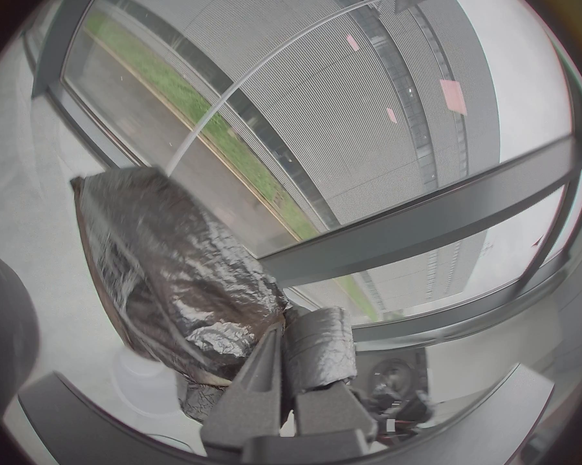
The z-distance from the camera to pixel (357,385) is 131.3 centimeters.
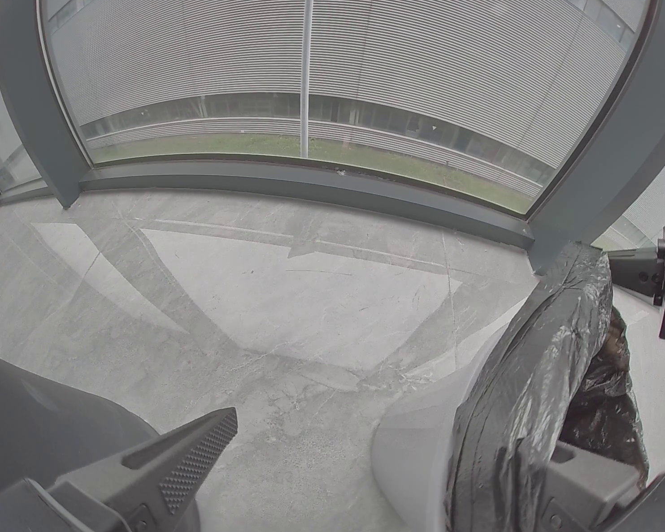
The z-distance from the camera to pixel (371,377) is 31.2 centimeters.
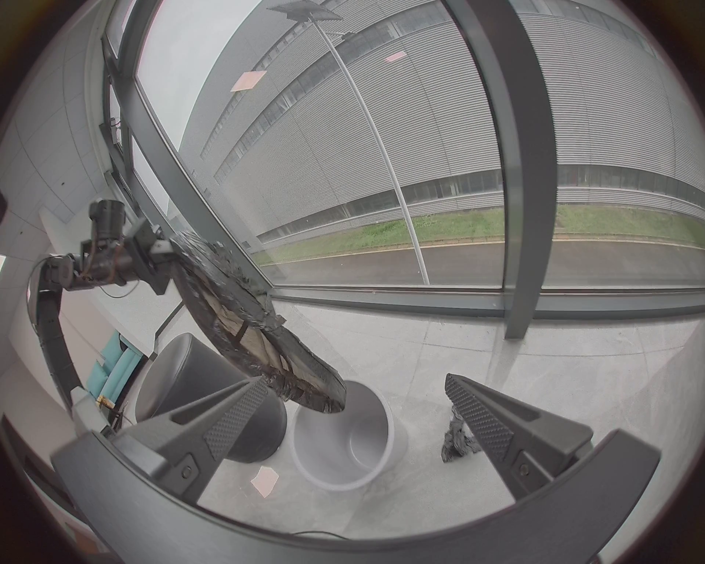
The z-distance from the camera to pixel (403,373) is 57.0 centimeters.
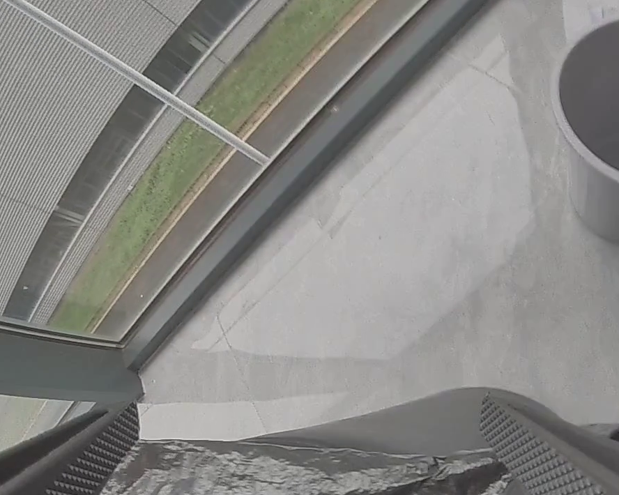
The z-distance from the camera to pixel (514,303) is 49.2 centimeters.
